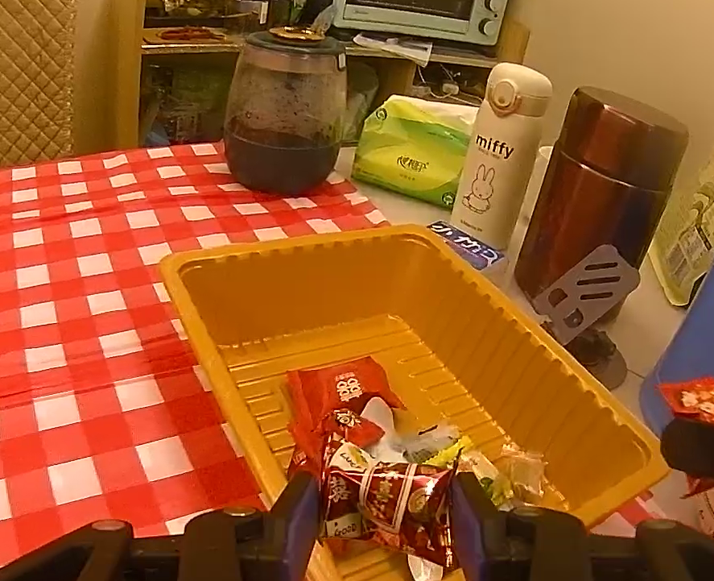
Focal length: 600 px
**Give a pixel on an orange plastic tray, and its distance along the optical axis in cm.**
column 572, row 386, 34.7 centimeters

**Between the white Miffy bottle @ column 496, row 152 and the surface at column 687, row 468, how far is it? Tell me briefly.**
41.4 centimeters

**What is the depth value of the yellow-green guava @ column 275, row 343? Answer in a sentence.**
No yellow-green guava in view, so I can't say.

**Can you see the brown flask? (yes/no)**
Yes.

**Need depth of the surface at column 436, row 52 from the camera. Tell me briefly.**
About 129.2 centimeters from the camera.

